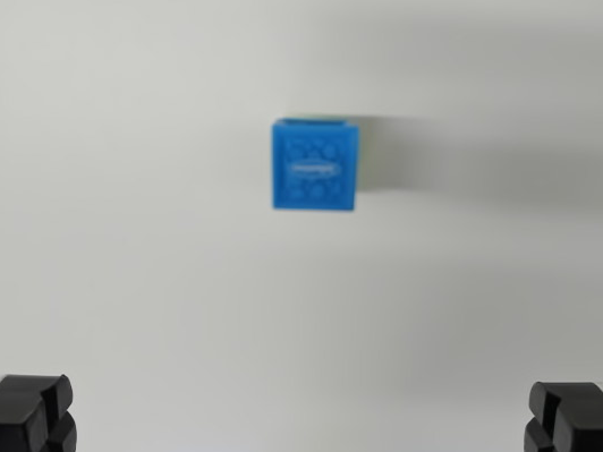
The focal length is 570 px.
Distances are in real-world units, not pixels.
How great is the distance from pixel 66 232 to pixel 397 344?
0.298m

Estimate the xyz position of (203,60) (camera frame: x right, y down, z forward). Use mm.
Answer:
(-75, -126, 446)

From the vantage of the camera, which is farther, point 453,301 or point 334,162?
point 453,301

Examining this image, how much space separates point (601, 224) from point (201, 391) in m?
0.372

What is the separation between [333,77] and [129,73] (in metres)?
0.157

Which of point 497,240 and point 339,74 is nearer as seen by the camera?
point 339,74

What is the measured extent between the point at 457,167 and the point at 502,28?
0.107 meters

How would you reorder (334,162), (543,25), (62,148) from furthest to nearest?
1. (62,148)
2. (543,25)
3. (334,162)

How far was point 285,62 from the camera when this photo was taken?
1.459 feet

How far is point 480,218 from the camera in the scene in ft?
1.544

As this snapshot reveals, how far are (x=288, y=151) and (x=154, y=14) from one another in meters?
0.172

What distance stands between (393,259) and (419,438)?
17.7cm

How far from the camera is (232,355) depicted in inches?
20.04

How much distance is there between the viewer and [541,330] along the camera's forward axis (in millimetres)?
495

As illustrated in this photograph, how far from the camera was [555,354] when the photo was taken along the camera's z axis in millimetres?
500

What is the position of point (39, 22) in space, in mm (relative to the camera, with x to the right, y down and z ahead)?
(-197, -153, 443)

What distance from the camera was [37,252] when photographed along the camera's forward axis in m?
0.489

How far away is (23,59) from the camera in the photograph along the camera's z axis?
451mm

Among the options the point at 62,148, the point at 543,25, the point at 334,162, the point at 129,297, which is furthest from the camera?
the point at 129,297

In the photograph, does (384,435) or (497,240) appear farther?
(384,435)

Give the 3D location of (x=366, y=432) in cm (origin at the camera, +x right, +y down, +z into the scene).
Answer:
(6.0, 19.1, 52.5)

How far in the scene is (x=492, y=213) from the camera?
470 mm

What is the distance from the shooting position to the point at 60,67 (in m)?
0.451
